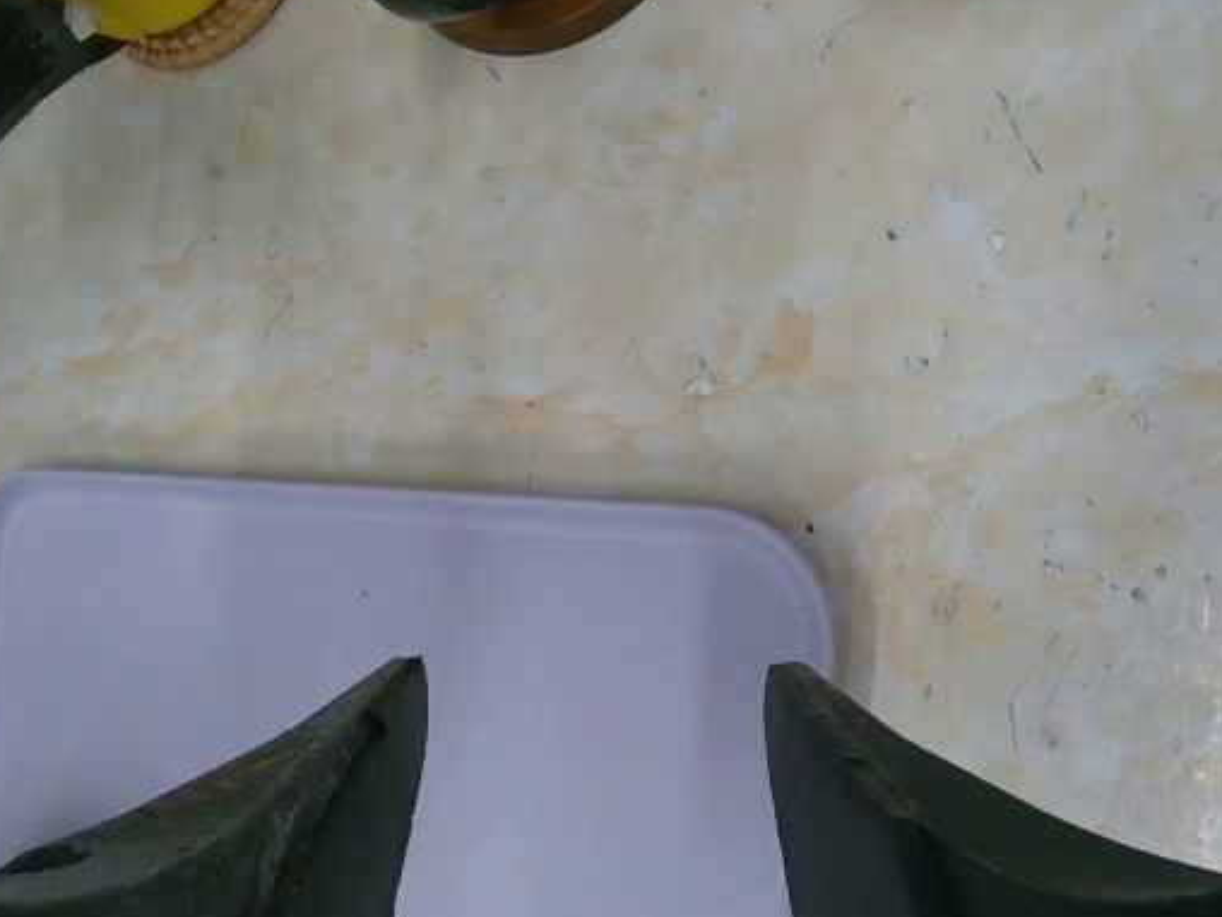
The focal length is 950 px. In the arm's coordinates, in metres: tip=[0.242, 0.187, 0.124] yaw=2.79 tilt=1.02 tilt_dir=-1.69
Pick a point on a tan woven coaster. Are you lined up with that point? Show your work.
Tan woven coaster: at (191, 49)
Going straight down, the gripper lands at: (742, 673)
Offset right in the image ≈ -0.182 m
Offset up in the image ≈ 0.207 m
Image right, in the arm's axes = (cos(yaw), sin(yaw)) = (cos(2.79), sin(2.79)) = (-0.939, 0.344)
Image up, in the arm's axes = (-sin(yaw), cos(yaw)) = (-0.344, -0.939)
Move = offset right × image right + offset up × image up = -0.182 × (-0.939, 0.344) + 0.207 × (-0.344, -0.939) = (0.100, -0.257) m
New position = tip + move = (0.242, 0.187) + (0.100, -0.257) = (0.342, -0.070) m
Length of the move = √(0.100² + (-0.257)²) = 0.276 m
Lined up (within 0.02 m)? 0.276 ≥ 0.02, so no
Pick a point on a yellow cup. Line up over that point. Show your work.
Yellow cup: at (131, 6)
Going straight down, the gripper lands at: (742, 673)
Offset right in the image ≈ -0.183 m
Offset up in the image ≈ 0.206 m
Image right, in the arm's axes = (cos(yaw), sin(yaw)) = (cos(2.79), sin(2.79)) = (-0.939, 0.344)
Image up, in the arm's axes = (-sin(yaw), cos(yaw)) = (-0.344, -0.939)
Move = offset right × image right + offset up × image up = -0.183 × (-0.939, 0.344) + 0.206 × (-0.344, -0.939) = (0.101, -0.256) m
New position = tip + move = (0.242, 0.187) + (0.101, -0.256) = (0.343, -0.069) m
Length of the move = √(0.101² + (-0.256)²) = 0.275 m
Lined up to begin with (within 0.02 m)? 0.275 ≥ 0.02, so no
